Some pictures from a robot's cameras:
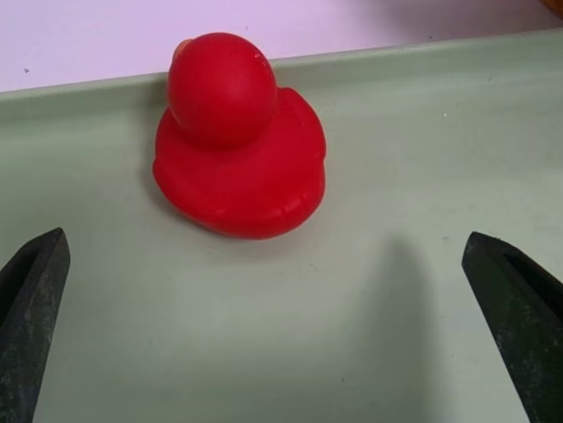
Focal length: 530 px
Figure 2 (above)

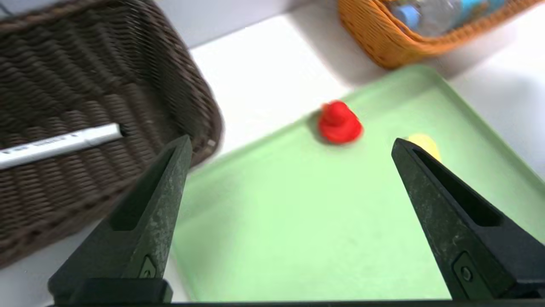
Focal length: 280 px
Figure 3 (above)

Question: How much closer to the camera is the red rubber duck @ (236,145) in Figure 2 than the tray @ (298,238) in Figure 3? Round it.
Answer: 15 centimeters

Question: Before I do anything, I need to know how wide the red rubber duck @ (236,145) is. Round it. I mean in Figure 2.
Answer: 5 centimeters

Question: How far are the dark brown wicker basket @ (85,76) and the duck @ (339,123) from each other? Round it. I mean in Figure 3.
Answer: 28 centimeters

